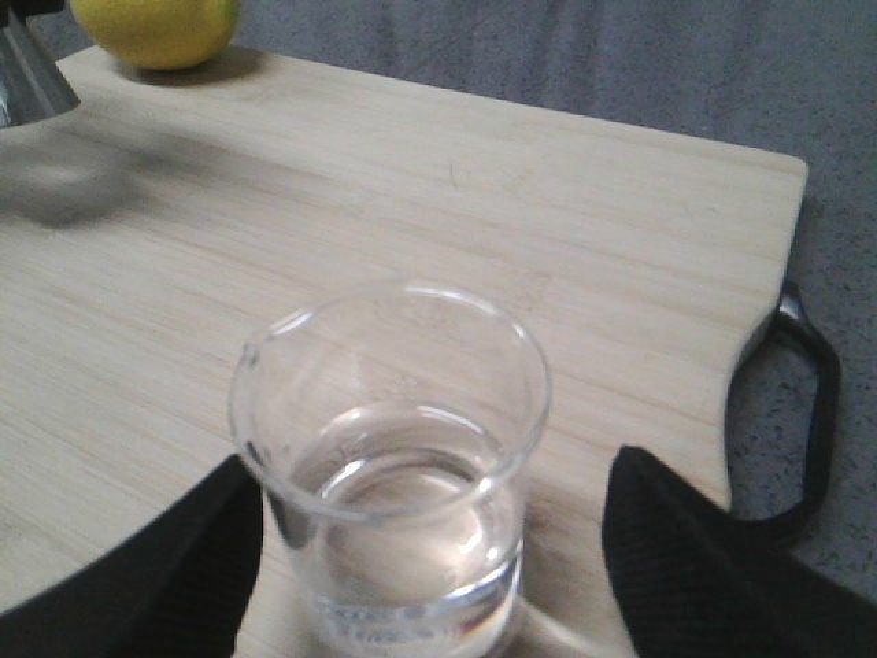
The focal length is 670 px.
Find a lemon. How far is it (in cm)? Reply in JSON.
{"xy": [147, 33], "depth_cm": 31.9}
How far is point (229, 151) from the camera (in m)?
0.288
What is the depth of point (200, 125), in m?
0.307
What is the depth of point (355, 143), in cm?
29.3
